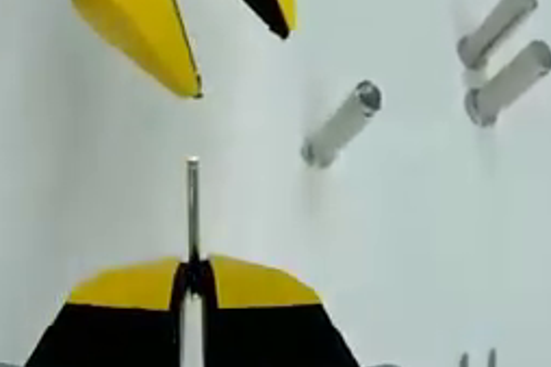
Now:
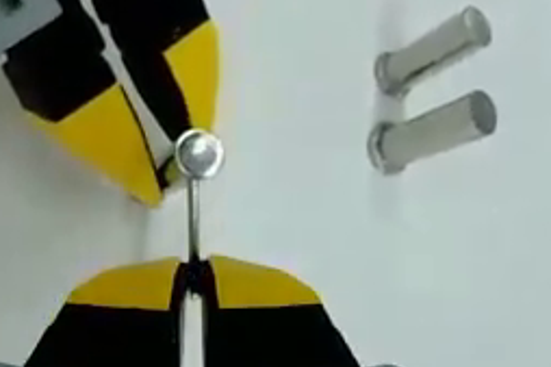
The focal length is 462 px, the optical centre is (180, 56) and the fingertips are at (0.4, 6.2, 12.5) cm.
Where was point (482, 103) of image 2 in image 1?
[540, 49]
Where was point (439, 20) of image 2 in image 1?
[496, 1]
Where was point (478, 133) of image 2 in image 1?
[543, 70]
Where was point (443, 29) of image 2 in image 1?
[500, 6]
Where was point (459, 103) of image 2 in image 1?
[523, 54]
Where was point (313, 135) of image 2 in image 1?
[423, 106]
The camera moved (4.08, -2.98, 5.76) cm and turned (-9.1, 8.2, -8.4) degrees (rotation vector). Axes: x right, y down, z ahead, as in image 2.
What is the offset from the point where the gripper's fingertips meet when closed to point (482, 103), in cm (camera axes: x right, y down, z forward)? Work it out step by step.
In image 1: (540, 49)
Lens distortion: large, but it mostly cancels out here
With the camera's turn undone = (540, 49) rotated by (9.1, -8.2, 8.4) degrees = (448, 23)
Disparity in y = 23 - 103 = -80 px
Pixels from centre = 23 - 56 = -33 px
Depth = (focal length × move down - pixels from centre × move ahead) / disparity = (462 × (-2.98) - (-33) × 5.76) / (-80) = (-1376.76 - (-190.08)) / (-80) = -1186.68 / (-80) = 14.8 cm
Right of the camera ≈ 11.5 cm
Down from the camera ≈ 1.8 cm
From the fingertips = (right, down, depth) - fingertips = (11.5, 1.8, 14.8) - (0.4, 6.2, 12.5) = (11.1, -4.4, 2.3) cm
If I closed now, would that point be between the fingertips? no
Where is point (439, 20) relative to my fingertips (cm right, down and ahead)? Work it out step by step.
In image 1: (496, 1)
Lens distortion: too large to triangulate
Estimated depth ≈ 25.5 cm
Right of the camera ≈ 16.1 cm
Down from the camera ≈ -2.3 cm
From the fingertips = (right, down, depth) - fingertips = (16.1, -2.3, 25.5) - (0.4, 6.2, 12.5) = (15.7, -8.5, 13.0) cm
If I closed now, would that point be between the fingertips? no
